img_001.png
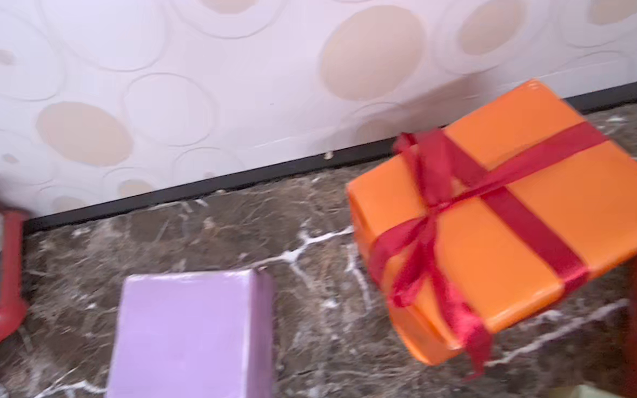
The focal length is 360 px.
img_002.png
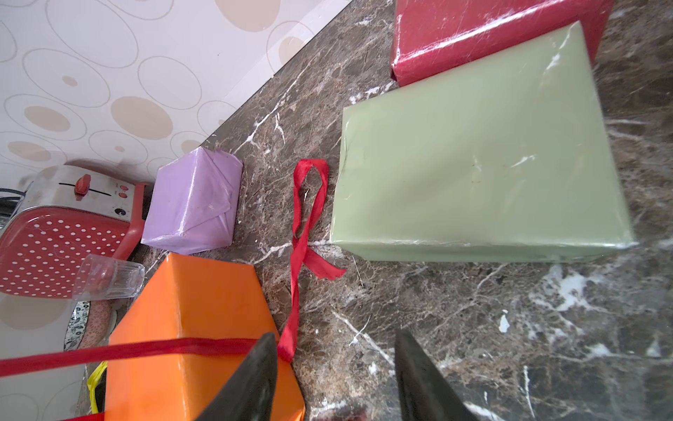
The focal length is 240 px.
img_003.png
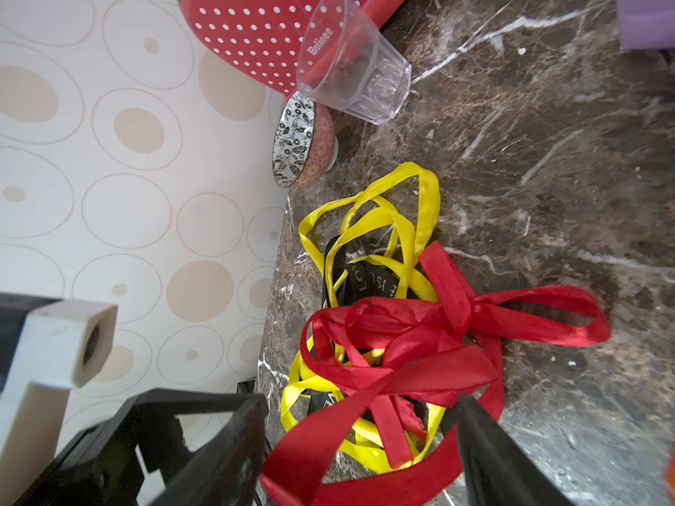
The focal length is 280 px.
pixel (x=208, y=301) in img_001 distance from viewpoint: 12.2 inches.
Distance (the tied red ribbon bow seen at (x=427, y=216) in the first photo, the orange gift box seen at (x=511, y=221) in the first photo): 2.1 inches.
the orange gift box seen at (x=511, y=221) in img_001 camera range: 10.7 inches.
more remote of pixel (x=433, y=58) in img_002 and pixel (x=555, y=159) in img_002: Pixel (x=433, y=58) in img_002.
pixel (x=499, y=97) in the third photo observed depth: 7.9 inches.
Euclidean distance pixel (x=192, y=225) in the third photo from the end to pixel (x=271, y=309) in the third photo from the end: 5.9 inches.
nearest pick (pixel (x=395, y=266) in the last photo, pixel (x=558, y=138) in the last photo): Pixel (x=558, y=138) in the last photo.
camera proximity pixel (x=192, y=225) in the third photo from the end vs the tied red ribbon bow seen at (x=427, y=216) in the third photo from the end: The tied red ribbon bow seen at (x=427, y=216) in the third photo from the end.
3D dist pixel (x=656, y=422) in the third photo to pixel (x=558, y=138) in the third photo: 5.9 inches.
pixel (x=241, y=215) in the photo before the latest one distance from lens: 15.1 inches.
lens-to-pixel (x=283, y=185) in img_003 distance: 14.6 inches.
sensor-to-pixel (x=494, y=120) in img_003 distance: 8.0 inches.
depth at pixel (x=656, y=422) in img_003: 4.8 inches.
